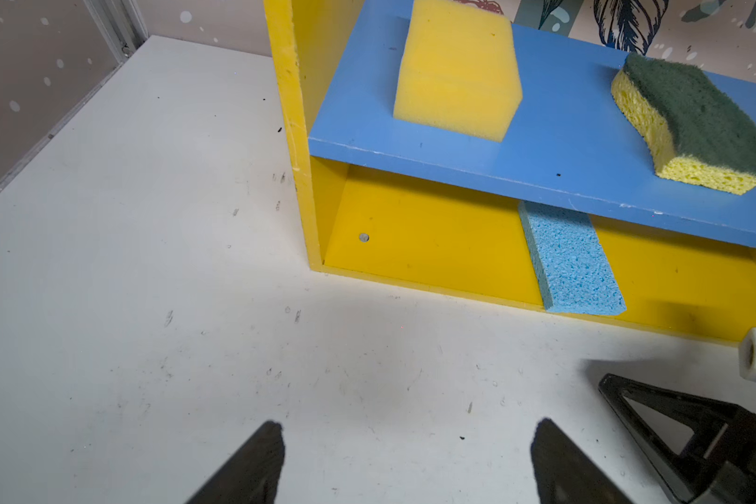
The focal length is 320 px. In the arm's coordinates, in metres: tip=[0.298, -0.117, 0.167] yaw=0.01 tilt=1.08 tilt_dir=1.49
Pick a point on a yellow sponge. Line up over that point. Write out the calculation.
Yellow sponge: pixel (458, 81)
Where the gripper would land: (367, 462)
Error right in the image ≈ 0.027 m
Error up in the image ≈ 0.162 m
Image right, in the arm's axes = (cos(yaw), sin(yaw)) = (cos(0.01), sin(0.01)) = (1.000, 0.010)
Image up, in the arm's axes = (-sin(yaw), cos(yaw)) = (-0.010, 1.000)
Move = error right · image right + error up · image up = 0.027 · (1.000, 0.010) + 0.162 · (-0.010, 1.000) = (0.025, 0.162) m
Target = tip + move = (0.298, -0.117) + (0.025, 0.162) = (0.323, 0.045) m
Distance to move = √(0.025² + 0.162²) = 0.164 m
Already lined up (within 0.02 m)? 0.164 ≥ 0.02, so no
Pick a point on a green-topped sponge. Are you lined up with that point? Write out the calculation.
Green-topped sponge: pixel (711, 149)
Where the gripper would land: (367, 462)
Error right in the image ≈ 0.188 m
Error up in the image ≈ 0.146 m
Image right, in the arm's axes = (cos(yaw), sin(yaw)) = (cos(0.01), sin(0.01)) = (1.000, 0.010)
Image up, in the arm's axes = (-sin(yaw), cos(yaw)) = (-0.010, 1.000)
Move = error right · image right + error up · image up = 0.188 · (1.000, 0.010) + 0.146 · (-0.010, 1.000) = (0.187, 0.148) m
Target = tip + move = (0.298, -0.117) + (0.187, 0.148) = (0.485, 0.031) m
Distance to move = √(0.187² + 0.148²) = 0.238 m
Lined up (within 0.02 m)? 0.238 ≥ 0.02, so no
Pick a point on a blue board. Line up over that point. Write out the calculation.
Blue board: pixel (570, 159)
Where the gripper would land: (367, 462)
Error right in the image ≈ 0.110 m
Error up in the image ≈ 0.150 m
Image right, in the arm's axes = (cos(yaw), sin(yaw)) = (cos(0.01), sin(0.01)) = (1.000, 0.010)
Image up, in the arm's axes = (-sin(yaw), cos(yaw)) = (-0.010, 1.000)
Move = error right · image right + error up · image up = 0.110 · (1.000, 0.010) + 0.150 · (-0.010, 1.000) = (0.108, 0.151) m
Target = tip + move = (0.298, -0.117) + (0.108, 0.151) = (0.406, 0.034) m
Distance to move = √(0.108² + 0.151²) = 0.186 m
Already lined up (within 0.02 m)? 0.186 ≥ 0.02, so no
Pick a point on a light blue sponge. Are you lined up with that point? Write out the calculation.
Light blue sponge: pixel (577, 281)
Where the gripper would land: (367, 462)
Error right in the image ≈ 0.188 m
Error up in the image ≈ 0.137 m
Image right, in the arm's axes = (cos(yaw), sin(yaw)) = (cos(0.01), sin(0.01)) = (1.000, 0.010)
Image up, in the arm's axes = (-sin(yaw), cos(yaw)) = (-0.010, 1.000)
Move = error right · image right + error up · image up = 0.188 · (1.000, 0.010) + 0.137 · (-0.010, 1.000) = (0.187, 0.139) m
Target = tip + move = (0.298, -0.117) + (0.187, 0.139) = (0.485, 0.022) m
Distance to move = √(0.187² + 0.139²) = 0.233 m
Lined up (within 0.02 m)? 0.233 ≥ 0.02, so no
